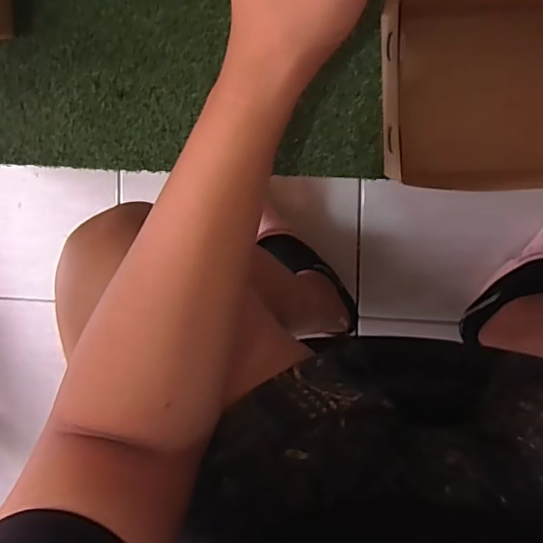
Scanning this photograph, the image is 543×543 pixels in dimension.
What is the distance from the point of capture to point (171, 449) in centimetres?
33.6

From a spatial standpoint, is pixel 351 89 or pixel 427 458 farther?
pixel 427 458

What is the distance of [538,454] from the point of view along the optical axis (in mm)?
489

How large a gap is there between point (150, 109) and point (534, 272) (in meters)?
0.59

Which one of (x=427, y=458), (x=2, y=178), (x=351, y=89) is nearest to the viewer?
(x=351, y=89)

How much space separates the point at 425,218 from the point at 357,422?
18.26 inches

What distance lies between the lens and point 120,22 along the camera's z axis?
399 millimetres

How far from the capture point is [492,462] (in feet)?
1.65

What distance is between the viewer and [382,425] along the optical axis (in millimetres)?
521

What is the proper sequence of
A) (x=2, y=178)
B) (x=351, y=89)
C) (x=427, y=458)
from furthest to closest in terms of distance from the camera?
(x=2, y=178)
(x=427, y=458)
(x=351, y=89)

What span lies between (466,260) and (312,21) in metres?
0.72

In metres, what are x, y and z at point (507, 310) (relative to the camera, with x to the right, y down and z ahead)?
(0.309, 0.040, 0.742)

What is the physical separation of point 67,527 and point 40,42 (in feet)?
1.18

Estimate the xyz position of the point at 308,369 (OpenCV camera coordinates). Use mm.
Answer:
(29, 77, 477)

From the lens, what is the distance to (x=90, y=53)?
1.329ft

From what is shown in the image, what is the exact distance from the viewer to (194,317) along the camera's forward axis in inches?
12.36

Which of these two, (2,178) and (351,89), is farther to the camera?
(2,178)

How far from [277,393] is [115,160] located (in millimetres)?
231

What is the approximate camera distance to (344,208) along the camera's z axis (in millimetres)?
871

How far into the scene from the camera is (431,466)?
0.50m

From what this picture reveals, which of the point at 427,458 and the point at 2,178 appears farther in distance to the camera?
the point at 2,178

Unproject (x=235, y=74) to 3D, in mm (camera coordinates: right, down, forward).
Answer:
(-19, -104, 256)

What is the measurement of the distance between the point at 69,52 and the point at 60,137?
0.07m
